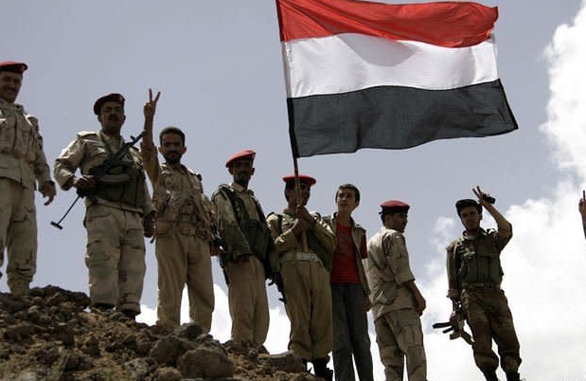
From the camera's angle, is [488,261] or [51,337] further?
[488,261]

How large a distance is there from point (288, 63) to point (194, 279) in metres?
2.49

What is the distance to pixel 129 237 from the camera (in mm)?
10589

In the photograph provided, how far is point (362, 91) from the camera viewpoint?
1208cm

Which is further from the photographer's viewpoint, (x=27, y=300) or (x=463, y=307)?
(x=463, y=307)

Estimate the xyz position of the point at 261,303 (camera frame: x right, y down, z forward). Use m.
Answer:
(-0.30, 1.09, 11.24)

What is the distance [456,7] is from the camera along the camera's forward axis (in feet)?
41.7

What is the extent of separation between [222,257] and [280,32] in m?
2.42

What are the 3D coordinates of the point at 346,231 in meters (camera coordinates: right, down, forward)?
(0.54, 0.42, 11.96)

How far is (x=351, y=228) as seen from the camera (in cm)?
1198

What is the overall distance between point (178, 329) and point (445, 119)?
4.07 metres

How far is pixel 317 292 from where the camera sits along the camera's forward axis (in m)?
11.4

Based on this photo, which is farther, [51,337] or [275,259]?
[275,259]

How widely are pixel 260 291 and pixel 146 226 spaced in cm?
128

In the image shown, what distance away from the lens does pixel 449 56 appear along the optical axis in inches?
490

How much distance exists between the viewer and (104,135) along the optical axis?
10913 millimetres

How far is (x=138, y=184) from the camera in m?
10.8

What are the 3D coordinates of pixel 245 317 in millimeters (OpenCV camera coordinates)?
(-448, 1205, 11077)

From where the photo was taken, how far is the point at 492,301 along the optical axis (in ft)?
39.4

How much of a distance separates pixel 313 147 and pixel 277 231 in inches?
36.6

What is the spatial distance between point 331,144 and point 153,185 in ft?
6.18
